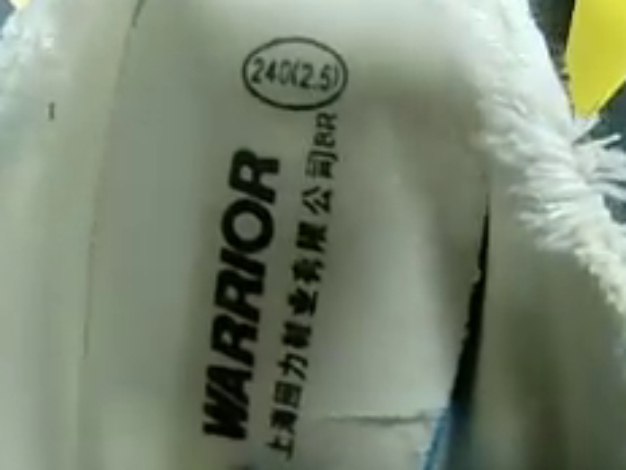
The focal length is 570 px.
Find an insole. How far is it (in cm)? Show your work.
Location: (290, 214)
Endpoints: (91, 297), (460, 349)
Span in the image = sqrt((460 - 91)^2 + (349 - 297)^2) = 373 px
Real span ≈ 6.4 cm
Distance = focal length * real span / span in the image = 570 * 6.4 / 373 = 9.8 cm
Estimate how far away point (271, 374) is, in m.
0.096
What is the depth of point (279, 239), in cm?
9.4
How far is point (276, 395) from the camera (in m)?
0.097
